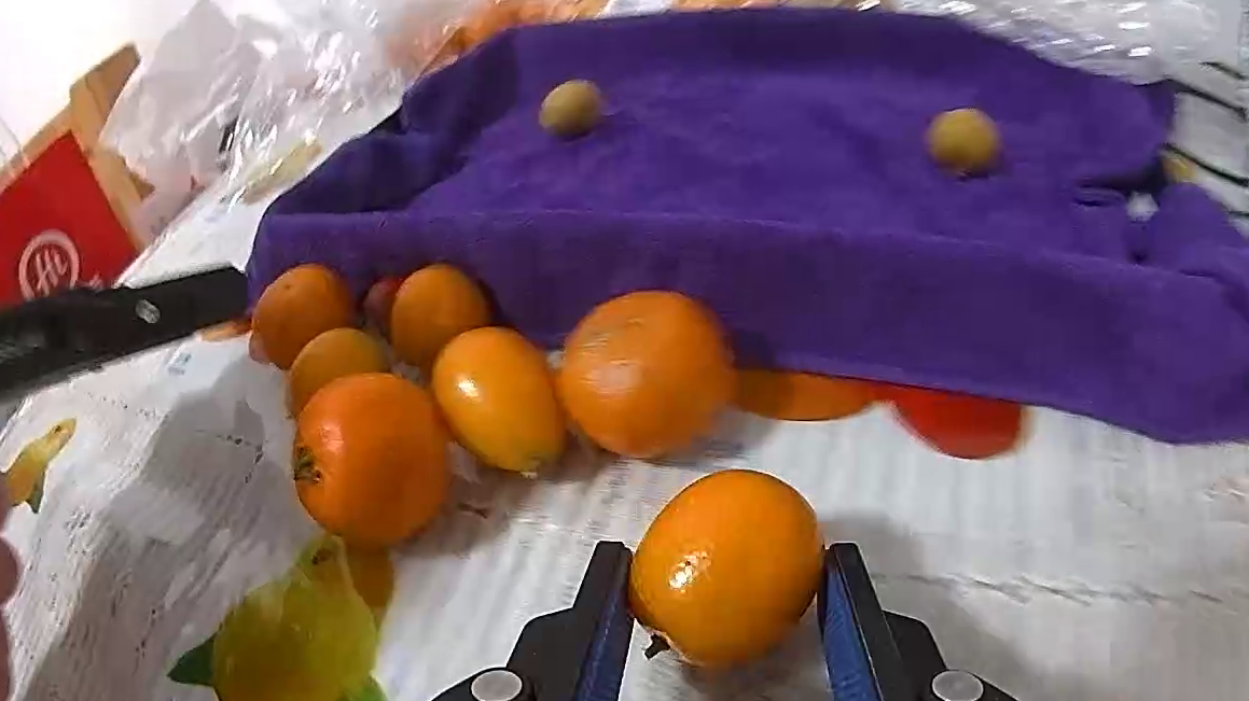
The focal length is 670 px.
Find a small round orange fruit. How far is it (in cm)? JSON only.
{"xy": [725, 568], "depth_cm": 10.3}
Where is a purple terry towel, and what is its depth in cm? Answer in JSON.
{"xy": [822, 199], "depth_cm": 22.2}
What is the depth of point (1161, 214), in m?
0.165
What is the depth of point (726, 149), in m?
0.257
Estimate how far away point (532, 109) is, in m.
0.321
